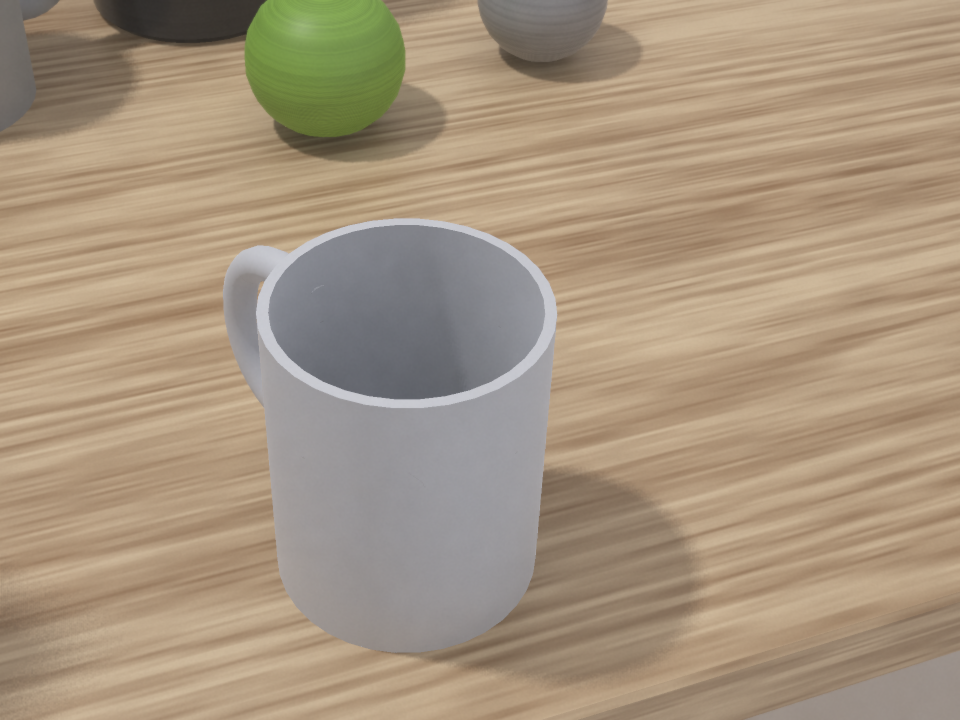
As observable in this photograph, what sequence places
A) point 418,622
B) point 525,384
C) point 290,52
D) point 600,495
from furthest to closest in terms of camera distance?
point 290,52 → point 600,495 → point 418,622 → point 525,384

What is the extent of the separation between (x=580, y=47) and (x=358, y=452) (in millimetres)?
328

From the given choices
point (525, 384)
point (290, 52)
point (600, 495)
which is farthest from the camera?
point (290, 52)

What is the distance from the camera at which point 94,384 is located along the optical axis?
1.546 feet

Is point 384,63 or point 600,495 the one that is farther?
point 384,63

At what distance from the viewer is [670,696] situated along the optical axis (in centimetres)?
39.2

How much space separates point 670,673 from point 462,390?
100mm

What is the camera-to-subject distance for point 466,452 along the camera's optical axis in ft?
1.143

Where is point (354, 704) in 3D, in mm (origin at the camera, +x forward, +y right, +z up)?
(381, -33, -91)

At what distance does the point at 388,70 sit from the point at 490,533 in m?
0.247

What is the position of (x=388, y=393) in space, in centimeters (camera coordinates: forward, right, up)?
(42.8, -2.7, -1.0)

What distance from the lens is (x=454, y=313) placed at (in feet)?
1.331

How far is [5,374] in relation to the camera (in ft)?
1.553

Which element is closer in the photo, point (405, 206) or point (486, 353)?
point (486, 353)

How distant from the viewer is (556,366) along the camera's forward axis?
486mm

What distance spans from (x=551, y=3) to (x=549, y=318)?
0.276 m

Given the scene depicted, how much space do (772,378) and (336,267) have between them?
0.170 meters

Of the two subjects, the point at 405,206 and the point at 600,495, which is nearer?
the point at 600,495

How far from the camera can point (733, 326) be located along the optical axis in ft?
1.657

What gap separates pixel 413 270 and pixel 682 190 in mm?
200

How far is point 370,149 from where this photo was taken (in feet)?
1.909

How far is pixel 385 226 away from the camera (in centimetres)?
38.8

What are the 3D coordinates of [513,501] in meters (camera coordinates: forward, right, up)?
(0.374, 0.009, -0.037)
